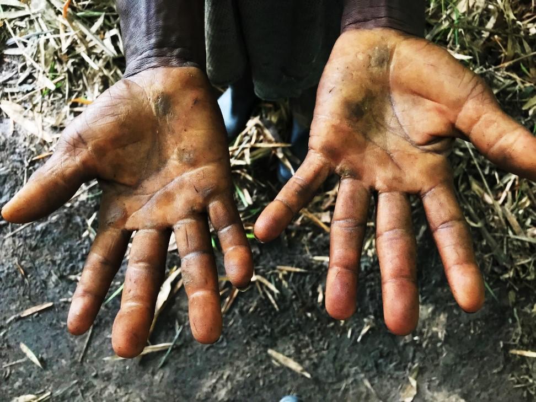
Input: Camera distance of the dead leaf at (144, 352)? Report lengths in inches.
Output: 32.2
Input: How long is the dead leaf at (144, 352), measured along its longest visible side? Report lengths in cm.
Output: 8.5
